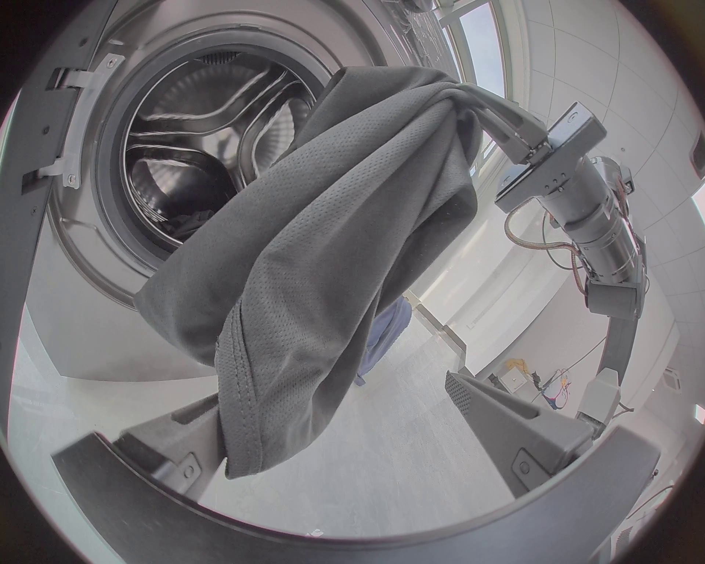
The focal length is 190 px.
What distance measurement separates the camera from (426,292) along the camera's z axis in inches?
91.48

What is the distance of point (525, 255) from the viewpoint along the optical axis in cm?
178.8

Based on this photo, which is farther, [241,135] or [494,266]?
[494,266]

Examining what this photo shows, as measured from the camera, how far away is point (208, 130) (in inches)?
10.55

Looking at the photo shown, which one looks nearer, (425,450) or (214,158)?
(214,158)

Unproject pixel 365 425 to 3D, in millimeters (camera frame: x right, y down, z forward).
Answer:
(43, 473, 537)

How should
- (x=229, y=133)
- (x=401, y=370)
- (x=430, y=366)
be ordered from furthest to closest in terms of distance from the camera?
(x=430, y=366)
(x=401, y=370)
(x=229, y=133)

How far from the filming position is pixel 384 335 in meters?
0.62

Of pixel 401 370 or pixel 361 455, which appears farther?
pixel 401 370

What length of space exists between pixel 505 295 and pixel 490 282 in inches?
9.85

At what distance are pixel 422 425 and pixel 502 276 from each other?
208.9 centimetres

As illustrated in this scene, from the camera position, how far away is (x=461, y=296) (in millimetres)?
2145

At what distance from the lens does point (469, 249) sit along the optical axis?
2.06 m

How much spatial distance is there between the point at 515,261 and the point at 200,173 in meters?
2.77

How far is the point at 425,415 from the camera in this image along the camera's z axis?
0.76 metres

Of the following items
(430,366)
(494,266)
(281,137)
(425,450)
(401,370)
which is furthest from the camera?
(494,266)

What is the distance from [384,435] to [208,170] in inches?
36.19

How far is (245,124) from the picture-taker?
305 mm

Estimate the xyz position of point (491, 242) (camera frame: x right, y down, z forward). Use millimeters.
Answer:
(1656, -476, 1937)

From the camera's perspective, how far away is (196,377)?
1.074ft

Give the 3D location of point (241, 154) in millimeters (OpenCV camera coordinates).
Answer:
(-255, -294, 348)

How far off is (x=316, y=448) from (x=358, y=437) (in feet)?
0.52

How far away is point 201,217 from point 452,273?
2.42 metres
